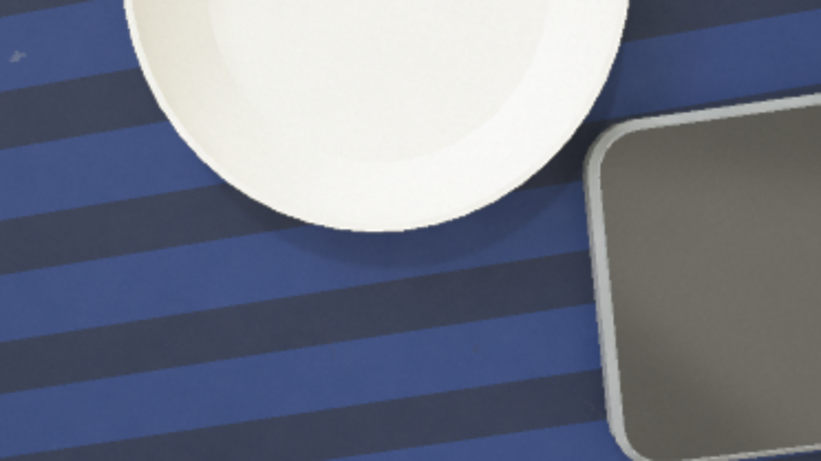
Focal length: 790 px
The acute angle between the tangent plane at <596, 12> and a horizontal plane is 46°.
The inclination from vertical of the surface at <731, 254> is 90°.
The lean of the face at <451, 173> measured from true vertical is 53°.
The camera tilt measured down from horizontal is 83°.
